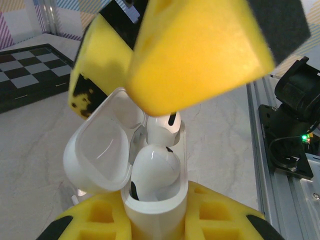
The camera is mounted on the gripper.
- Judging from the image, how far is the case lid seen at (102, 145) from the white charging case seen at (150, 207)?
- 24 millimetres
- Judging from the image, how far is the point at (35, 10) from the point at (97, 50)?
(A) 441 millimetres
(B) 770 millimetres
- B
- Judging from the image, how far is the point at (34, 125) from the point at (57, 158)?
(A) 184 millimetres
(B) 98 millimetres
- B
